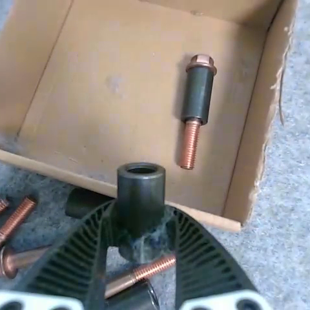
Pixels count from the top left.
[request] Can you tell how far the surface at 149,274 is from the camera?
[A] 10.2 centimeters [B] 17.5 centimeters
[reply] [B]
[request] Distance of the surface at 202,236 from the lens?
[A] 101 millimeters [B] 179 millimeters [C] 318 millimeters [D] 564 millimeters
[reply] [A]
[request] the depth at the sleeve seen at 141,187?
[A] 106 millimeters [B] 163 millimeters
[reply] [A]
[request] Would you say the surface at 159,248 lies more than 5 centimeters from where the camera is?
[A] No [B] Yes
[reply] [B]
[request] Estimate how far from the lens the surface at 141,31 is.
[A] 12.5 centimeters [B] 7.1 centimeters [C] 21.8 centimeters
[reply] [C]
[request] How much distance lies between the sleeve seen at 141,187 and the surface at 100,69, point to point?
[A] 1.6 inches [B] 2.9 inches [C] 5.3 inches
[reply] [C]
